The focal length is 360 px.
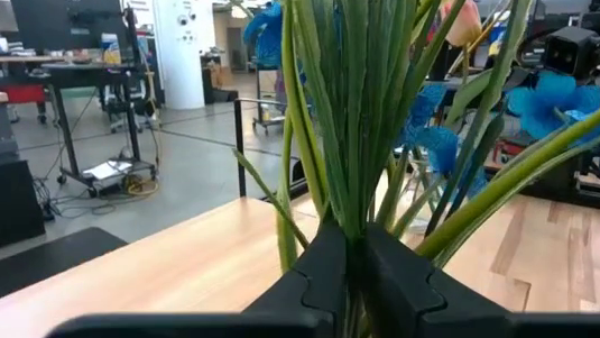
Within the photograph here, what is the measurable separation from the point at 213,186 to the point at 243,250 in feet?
8.570

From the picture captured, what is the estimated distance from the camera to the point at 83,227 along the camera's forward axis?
2.289 metres

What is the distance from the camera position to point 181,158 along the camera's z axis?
11.816 feet

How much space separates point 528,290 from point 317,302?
408mm

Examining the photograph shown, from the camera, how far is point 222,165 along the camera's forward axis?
343.0cm

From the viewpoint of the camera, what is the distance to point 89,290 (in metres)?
0.330

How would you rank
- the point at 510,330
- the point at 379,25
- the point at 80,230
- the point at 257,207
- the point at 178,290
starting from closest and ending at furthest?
the point at 510,330 < the point at 379,25 < the point at 178,290 < the point at 257,207 < the point at 80,230

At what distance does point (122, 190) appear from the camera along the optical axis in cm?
285.2

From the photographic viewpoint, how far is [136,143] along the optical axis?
3.211 metres

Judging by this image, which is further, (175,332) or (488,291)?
(488,291)

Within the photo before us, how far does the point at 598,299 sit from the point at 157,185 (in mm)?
2982

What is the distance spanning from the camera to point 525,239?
466 mm

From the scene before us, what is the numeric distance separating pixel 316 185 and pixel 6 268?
2.345 m

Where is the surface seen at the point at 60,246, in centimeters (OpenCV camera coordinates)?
(-134.6, 43.5, 208.8)

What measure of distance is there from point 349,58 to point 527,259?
17.36 inches

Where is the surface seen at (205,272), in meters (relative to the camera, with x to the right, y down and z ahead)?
(-0.093, 0.102, 0.362)

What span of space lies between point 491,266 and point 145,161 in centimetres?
330.4

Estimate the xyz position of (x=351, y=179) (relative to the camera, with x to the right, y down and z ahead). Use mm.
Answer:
(14, 3, 100)

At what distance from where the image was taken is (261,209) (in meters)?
0.512

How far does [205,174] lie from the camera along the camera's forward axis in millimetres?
3193

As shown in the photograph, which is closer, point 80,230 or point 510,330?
point 510,330

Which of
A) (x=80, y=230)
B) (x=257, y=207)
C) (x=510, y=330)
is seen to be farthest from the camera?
(x=80, y=230)

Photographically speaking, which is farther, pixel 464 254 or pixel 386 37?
pixel 464 254
